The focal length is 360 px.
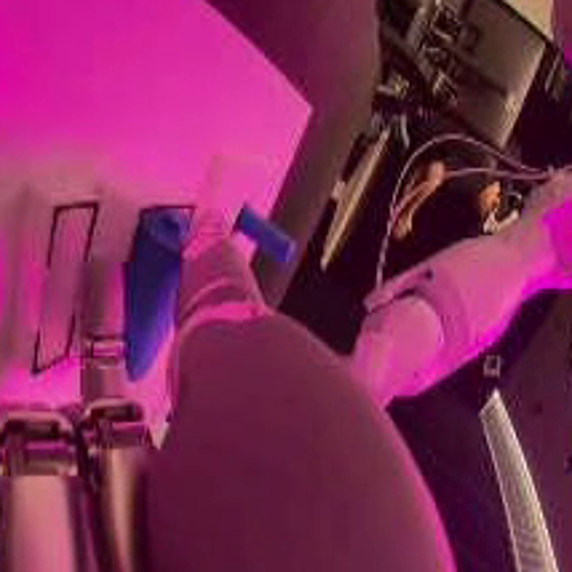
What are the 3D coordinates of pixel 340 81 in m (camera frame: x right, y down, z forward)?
(0.069, -0.182, 0.396)

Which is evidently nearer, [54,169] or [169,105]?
[54,169]

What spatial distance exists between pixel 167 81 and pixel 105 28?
0.126 feet

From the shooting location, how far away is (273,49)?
0.678 ft

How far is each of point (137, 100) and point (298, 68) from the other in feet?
0.56

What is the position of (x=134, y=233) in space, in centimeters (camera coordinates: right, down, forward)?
(-5.3, -1.6, 12.2)

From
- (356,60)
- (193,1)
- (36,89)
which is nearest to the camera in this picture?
(36,89)

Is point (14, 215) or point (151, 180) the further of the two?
point (151, 180)

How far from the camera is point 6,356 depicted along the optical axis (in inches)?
3.97

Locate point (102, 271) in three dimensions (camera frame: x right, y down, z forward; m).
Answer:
(-0.064, -0.006, 0.116)

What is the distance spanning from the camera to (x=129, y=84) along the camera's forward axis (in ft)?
0.37

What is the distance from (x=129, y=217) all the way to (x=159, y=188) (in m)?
0.04

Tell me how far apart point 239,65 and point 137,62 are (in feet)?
0.25

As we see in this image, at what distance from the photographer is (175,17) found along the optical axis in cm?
11.9

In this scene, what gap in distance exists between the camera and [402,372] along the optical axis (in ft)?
1.32

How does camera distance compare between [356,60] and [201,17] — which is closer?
[201,17]

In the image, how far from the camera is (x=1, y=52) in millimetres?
64

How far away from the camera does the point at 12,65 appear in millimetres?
68

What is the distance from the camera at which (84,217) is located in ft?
0.33

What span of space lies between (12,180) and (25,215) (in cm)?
1.2

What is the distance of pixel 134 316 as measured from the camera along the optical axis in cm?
13.1

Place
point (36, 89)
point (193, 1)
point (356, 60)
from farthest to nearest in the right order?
point (356, 60) → point (193, 1) → point (36, 89)
